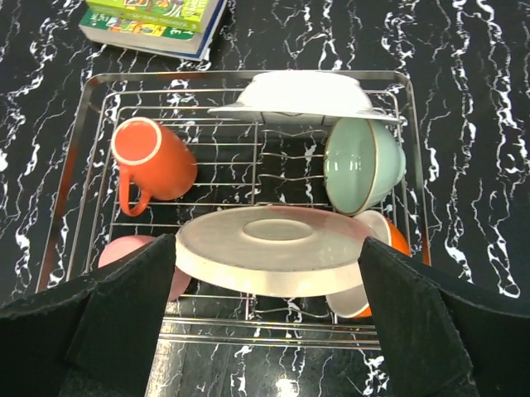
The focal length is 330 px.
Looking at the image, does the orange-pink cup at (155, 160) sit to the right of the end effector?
no
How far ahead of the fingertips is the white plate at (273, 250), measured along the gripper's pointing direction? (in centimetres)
The white plate at (273, 250): 6.5 cm.
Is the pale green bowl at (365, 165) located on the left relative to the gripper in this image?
no
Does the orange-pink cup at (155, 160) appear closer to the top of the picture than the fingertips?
Yes.
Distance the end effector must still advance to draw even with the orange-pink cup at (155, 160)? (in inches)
Around 7.1 in to go.
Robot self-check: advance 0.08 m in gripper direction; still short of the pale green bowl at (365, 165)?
yes
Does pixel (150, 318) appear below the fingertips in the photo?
Yes.
